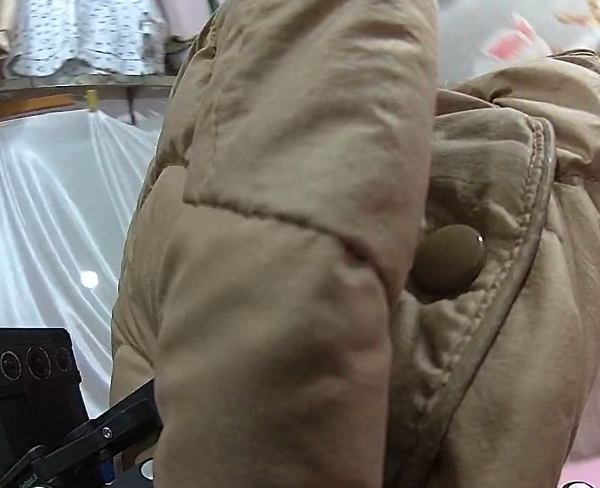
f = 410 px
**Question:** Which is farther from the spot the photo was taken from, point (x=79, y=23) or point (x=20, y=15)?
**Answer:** Point (x=79, y=23).

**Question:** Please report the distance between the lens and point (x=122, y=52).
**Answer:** About 88.0cm.

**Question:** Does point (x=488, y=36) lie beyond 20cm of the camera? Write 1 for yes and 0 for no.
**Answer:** 1

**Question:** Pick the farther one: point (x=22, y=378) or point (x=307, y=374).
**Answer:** Point (x=22, y=378).

